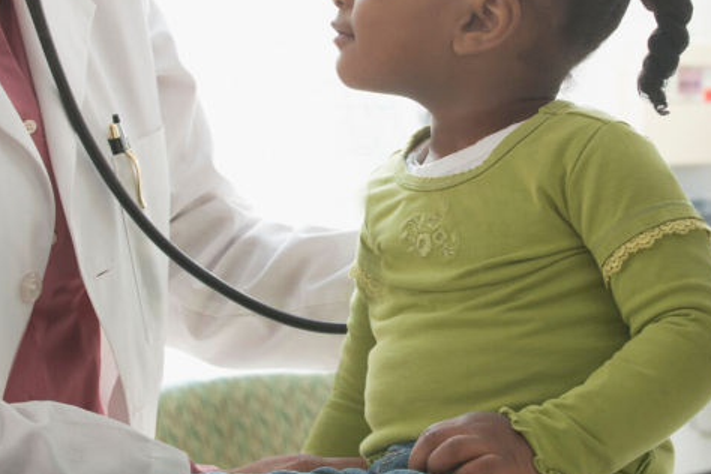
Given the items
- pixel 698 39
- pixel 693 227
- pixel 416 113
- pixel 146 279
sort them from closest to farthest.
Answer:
pixel 693 227, pixel 146 279, pixel 416 113, pixel 698 39

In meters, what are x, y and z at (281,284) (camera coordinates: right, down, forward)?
(-0.09, 0.06, 1.42)

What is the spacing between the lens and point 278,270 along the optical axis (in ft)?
4.65

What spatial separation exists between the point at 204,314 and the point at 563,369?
0.64 m

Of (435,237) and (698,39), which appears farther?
(698,39)

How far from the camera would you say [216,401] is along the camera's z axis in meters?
1.74

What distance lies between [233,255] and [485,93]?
477mm

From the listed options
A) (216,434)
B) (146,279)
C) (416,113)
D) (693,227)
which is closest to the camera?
(693,227)

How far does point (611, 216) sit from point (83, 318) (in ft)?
1.99

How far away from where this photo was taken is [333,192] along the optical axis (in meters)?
2.78

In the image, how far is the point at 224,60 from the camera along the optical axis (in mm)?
2618

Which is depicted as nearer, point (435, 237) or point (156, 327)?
point (435, 237)

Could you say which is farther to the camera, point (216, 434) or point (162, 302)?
point (216, 434)

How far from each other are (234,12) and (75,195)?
147 centimetres

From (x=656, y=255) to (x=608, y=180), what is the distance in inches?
3.0

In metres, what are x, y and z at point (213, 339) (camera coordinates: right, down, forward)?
(-0.19, 0.13, 1.53)

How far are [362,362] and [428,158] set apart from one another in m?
0.22

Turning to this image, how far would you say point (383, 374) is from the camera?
1.07 m

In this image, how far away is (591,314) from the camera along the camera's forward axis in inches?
39.1

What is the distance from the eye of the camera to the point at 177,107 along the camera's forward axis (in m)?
1.52

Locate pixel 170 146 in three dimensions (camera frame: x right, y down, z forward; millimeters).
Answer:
(-244, -120, 1514)

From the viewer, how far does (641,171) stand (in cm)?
97

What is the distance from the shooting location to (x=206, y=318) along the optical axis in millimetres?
1509
